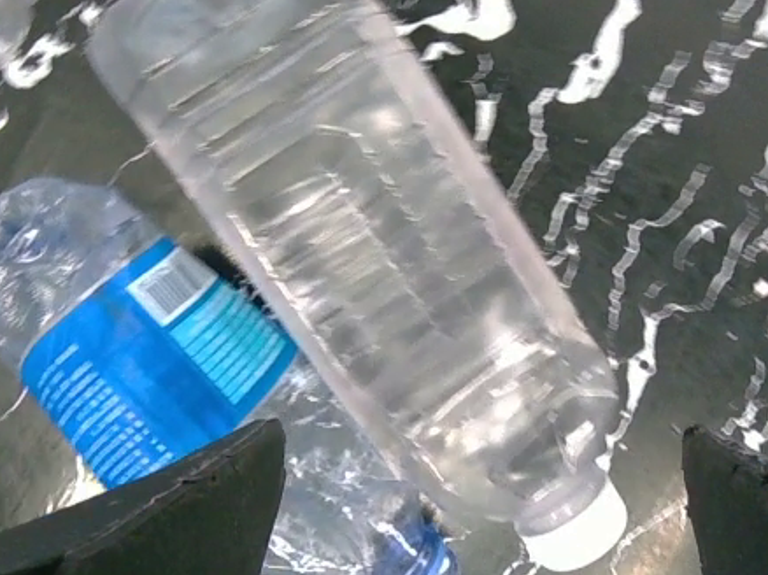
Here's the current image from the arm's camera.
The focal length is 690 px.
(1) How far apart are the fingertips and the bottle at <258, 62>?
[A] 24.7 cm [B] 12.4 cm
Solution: B
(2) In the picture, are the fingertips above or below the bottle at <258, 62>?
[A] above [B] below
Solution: B
